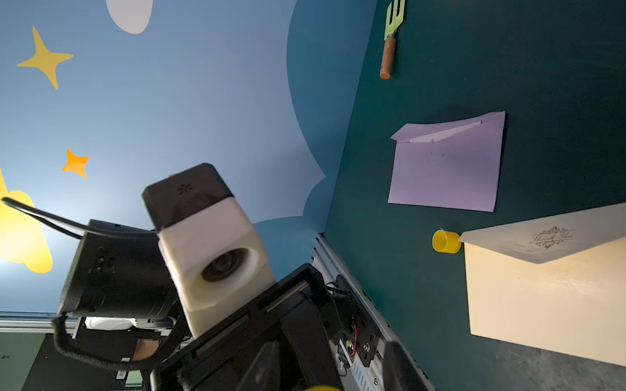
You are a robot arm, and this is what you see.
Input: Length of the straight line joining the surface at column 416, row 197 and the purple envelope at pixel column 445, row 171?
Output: Straight line: 65 millimeters.
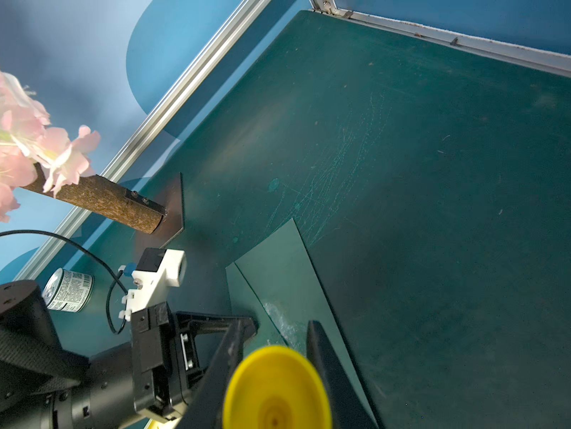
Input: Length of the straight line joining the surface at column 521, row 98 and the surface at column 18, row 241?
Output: Straight line: 984 millimeters.
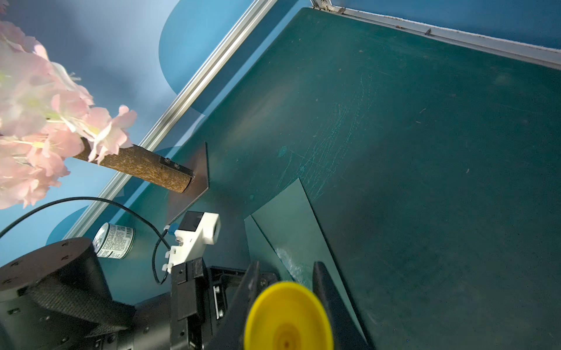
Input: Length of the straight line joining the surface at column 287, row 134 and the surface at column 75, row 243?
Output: Straight line: 274 millimeters.
